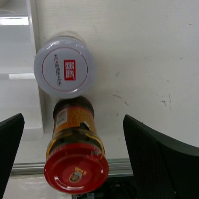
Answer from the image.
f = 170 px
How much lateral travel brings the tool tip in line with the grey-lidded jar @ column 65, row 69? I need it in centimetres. Left 0.8cm.
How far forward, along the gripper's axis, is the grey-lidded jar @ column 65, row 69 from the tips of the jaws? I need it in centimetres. 4.3cm.
